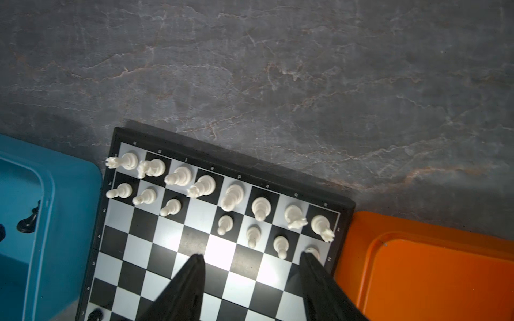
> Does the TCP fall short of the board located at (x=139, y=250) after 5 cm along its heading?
Yes
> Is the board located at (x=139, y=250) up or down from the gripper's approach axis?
You'd move down.
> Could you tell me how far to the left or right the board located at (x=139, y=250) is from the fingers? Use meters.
Should be 0.130 m left.
